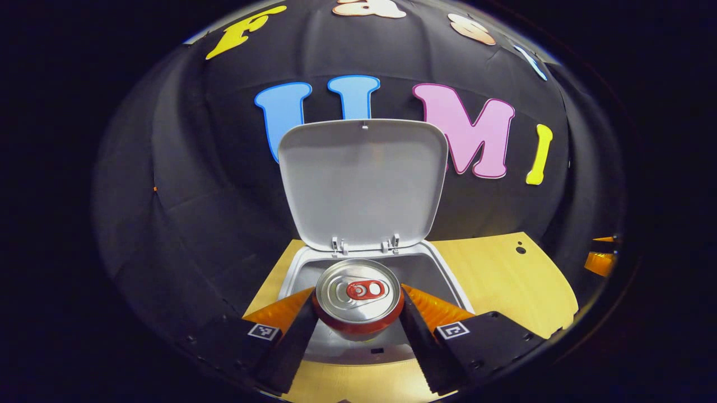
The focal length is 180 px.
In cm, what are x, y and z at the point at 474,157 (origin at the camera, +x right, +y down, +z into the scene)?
(35.8, -17.2, 44.7)

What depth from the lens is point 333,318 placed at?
9.3 centimetres

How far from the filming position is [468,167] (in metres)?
0.467

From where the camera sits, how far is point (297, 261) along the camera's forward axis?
243 mm

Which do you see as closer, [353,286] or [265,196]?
[353,286]

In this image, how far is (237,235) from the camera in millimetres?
593

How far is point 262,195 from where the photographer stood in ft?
1.732

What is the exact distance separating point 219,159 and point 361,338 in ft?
2.066

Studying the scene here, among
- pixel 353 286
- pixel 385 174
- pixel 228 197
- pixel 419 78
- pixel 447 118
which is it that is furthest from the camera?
pixel 228 197

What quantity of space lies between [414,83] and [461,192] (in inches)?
16.16

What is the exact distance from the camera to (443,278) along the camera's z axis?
0.210 meters

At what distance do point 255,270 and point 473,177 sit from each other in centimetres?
96.3

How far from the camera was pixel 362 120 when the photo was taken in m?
0.155

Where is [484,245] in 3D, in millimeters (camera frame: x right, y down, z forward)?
(546, 191, 615)

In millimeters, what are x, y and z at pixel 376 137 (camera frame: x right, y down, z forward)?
(19, -80, 170)

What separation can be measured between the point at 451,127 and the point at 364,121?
15.04 inches

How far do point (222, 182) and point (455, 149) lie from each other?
2.463 feet

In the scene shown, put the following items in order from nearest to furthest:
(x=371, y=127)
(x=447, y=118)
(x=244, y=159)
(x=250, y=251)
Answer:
1. (x=371, y=127)
2. (x=447, y=118)
3. (x=244, y=159)
4. (x=250, y=251)

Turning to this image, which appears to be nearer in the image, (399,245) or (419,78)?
(399,245)

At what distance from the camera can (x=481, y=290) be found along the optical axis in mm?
418

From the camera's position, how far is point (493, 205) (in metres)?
0.553

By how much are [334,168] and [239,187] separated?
1.603 feet

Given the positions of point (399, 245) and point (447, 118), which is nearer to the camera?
point (399, 245)
